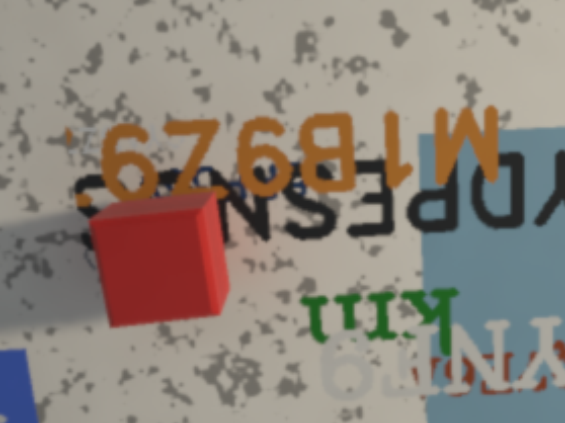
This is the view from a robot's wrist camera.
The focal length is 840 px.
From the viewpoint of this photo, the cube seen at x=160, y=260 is 182 millimetres away.
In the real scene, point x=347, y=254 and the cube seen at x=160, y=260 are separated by 47 millimetres, point to point.
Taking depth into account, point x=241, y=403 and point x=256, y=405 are 4 millimetres apart.
